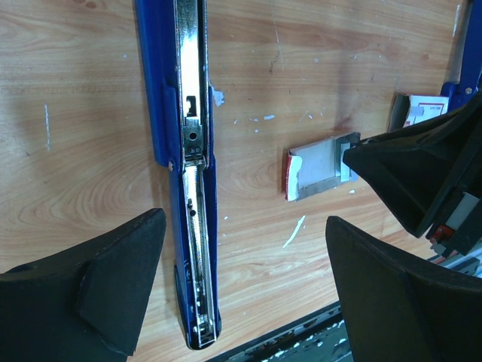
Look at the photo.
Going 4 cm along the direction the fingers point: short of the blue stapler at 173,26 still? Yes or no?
yes

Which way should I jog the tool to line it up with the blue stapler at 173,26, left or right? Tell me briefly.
To grasp the blue stapler at 173,26, the jaws have to slide left.

